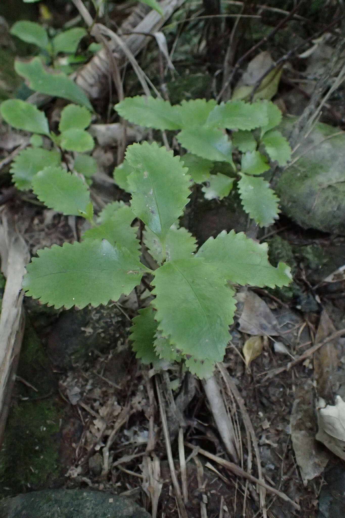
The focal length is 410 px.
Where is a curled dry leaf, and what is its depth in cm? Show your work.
Location: (252, 349)
Edge pixels: (246, 366), (258, 336)
Size in pixels = sqrt((258 - 246)^2 + (366 - 336)^2) = 32 px
Real size: about 2.4 cm
Distance = focal length * real size / size in pixels = 410 * 2.4 / 32 = 30.8 cm
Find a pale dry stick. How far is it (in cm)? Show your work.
Location: (243, 474)
Edge pixels: (184, 441), (299, 506)
Size in pixels = sqrt((299 - 184)^2 + (506 - 441)^2) = 132 px
Real size: about 8.4 cm
Distance = focal length * real size / size in pixels = 410 * 8.4 / 132 = 26.1 cm
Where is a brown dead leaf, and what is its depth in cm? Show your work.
Location: (306, 436)
Edge pixels: (300, 386), (311, 479)
Size in pixels = sqrt((311 - 300)^2 + (479 - 386)^2) = 94 px
Real size: about 6.2 cm
Distance = focal length * real size / size in pixels = 410 * 6.2 / 94 = 27.0 cm
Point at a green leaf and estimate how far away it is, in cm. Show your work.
Location: (82, 274)
Edge pixels: (23, 280), (143, 268)
Size in pixels = sqrt((143 - 23)^2 + (280 - 268)^2) = 121 px
Real size: about 6.8 cm
Distance = focal length * real size / size in pixels = 410 * 6.8 / 121 = 23.0 cm
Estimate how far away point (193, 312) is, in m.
0.215
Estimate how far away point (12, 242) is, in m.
0.326
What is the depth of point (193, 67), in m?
0.420
